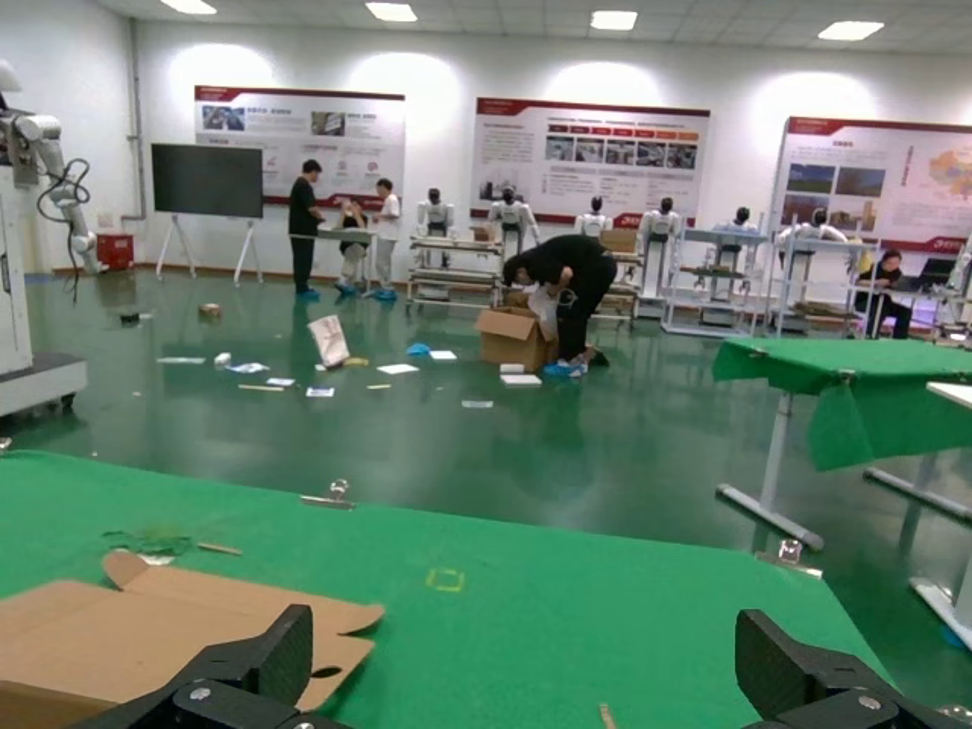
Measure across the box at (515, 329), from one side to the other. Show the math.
Real span ≈ 39.4 cm
Edges: (515, 309), (515, 362)
Apparent span = 362 − 309 = 53 px
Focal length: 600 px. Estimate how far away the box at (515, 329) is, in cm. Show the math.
Distance = focal length × real span ÷ apparent span = 600 × 39.4 ÷ 53 = 446.0 cm
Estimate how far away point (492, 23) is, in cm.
596.3
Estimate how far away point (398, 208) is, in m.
6.52
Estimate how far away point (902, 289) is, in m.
4.93
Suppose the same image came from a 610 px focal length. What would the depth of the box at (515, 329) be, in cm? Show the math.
Distance = focal length × real span ÷ apparent span = 610 × 39.4 ÷ 53 = 453.5 cm
